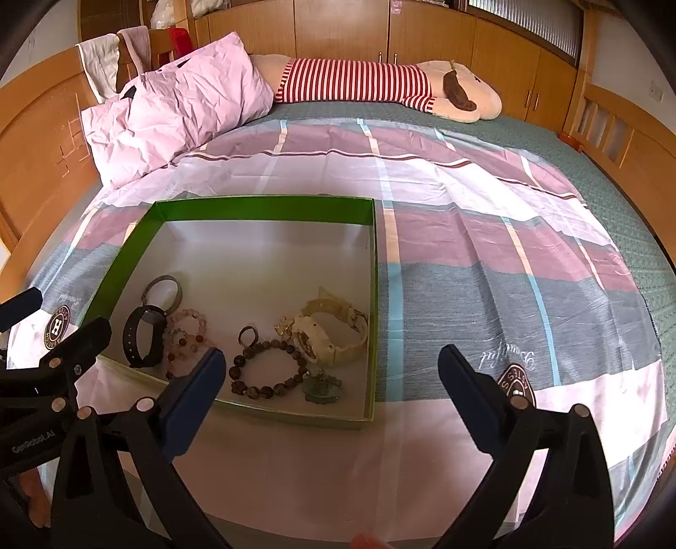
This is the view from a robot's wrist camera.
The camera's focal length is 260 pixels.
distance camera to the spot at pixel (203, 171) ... 443 millimetres
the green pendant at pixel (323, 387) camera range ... 202 millimetres
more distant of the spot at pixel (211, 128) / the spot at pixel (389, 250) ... The spot at pixel (211, 128)
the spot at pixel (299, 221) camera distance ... 278 millimetres
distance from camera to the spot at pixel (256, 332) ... 238 millimetres
